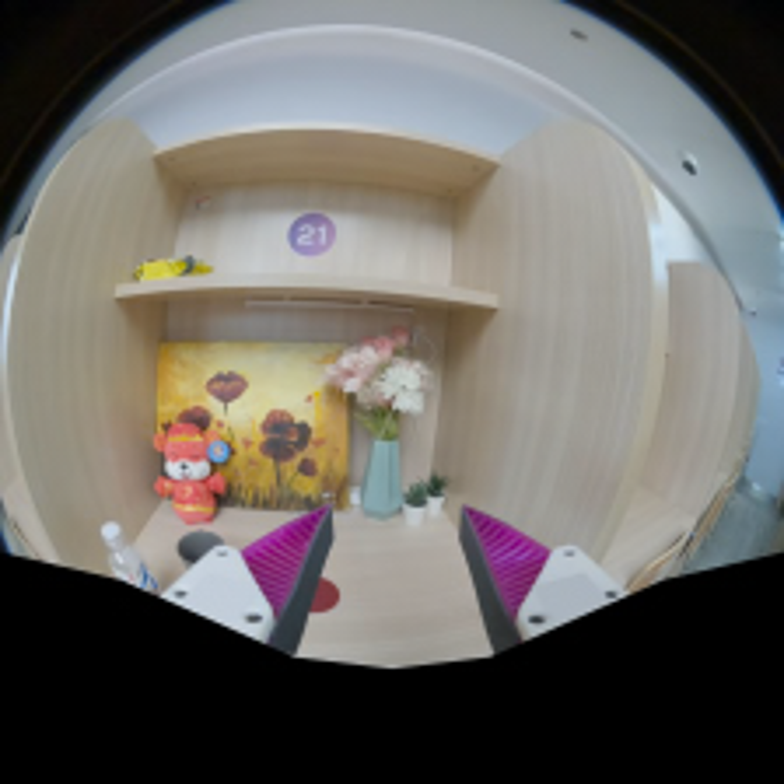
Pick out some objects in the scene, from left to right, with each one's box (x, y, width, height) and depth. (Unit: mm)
- yellow object: [133, 256, 81, 24], 430 mm
- red plush toy: [154, 424, 74, 101], 526 mm
- yellow flower painting: [158, 343, 192, 168], 668 mm
- red circular coaster: [312, 578, 28, 34], 431 mm
- pink and white flowers: [326, 326, 104, 115], 582 mm
- teal vase: [360, 441, 42, 77], 656 mm
- small potted plant: [402, 480, 25, 45], 685 mm
- small potted plant: [427, 472, 21, 46], 713 mm

